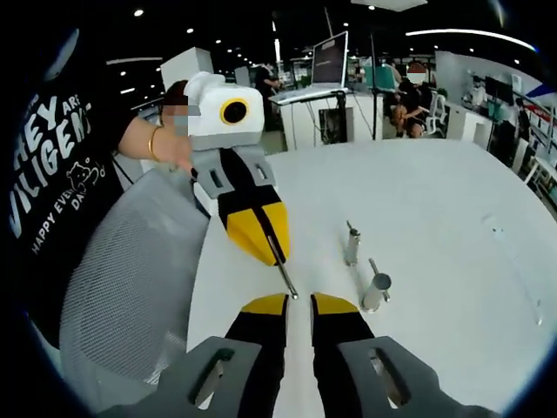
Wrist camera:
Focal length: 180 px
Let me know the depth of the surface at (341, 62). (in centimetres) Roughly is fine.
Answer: 47 cm.
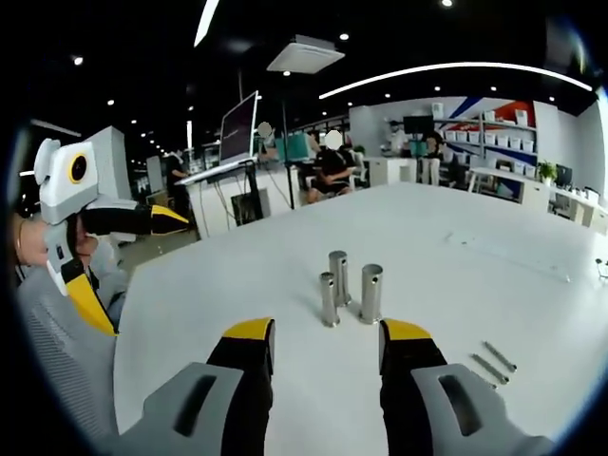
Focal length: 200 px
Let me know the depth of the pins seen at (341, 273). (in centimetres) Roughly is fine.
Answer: 21 cm.
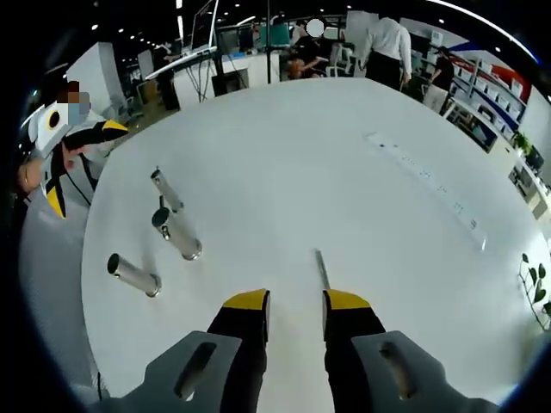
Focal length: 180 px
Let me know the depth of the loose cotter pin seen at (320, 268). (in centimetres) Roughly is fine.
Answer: 16 cm.
